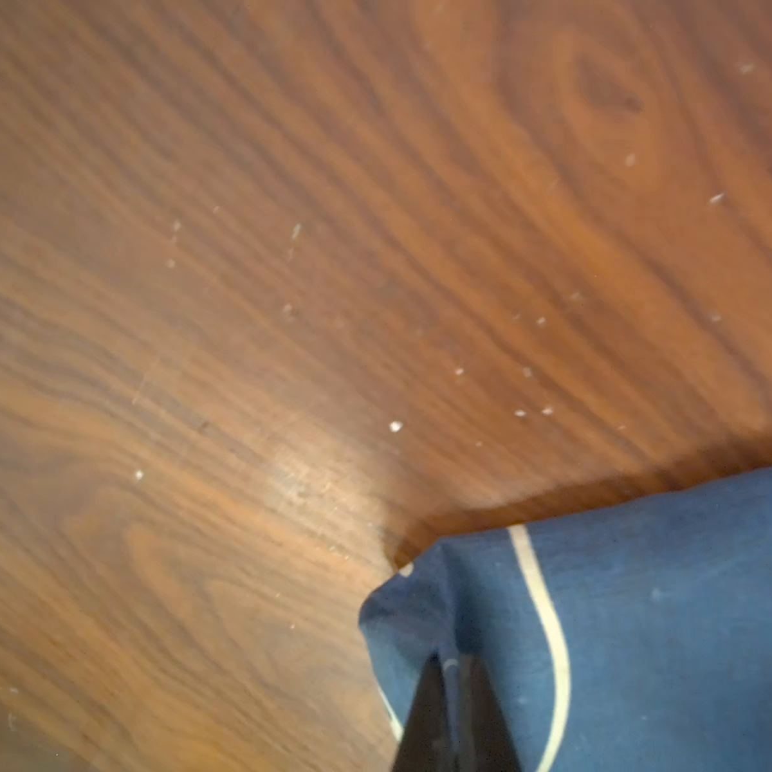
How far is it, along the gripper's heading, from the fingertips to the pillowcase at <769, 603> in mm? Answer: 26 mm
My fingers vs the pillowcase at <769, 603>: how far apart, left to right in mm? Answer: right: 95 mm
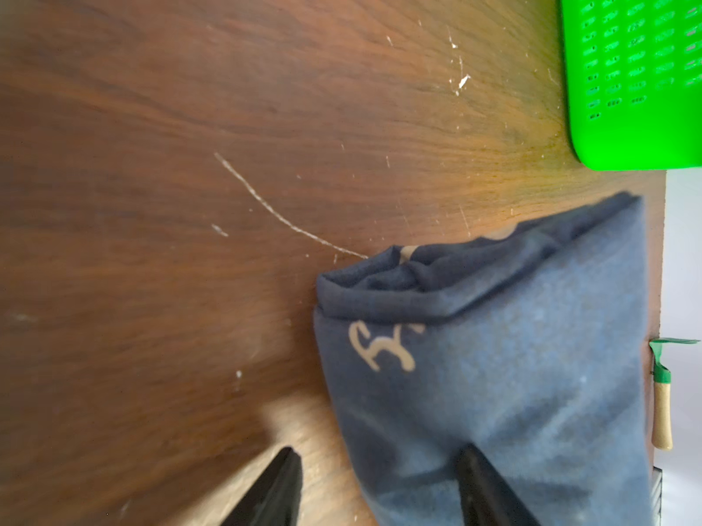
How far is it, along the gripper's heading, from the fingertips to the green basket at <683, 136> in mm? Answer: 136 mm
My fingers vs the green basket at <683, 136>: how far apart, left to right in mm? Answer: right: 191 mm
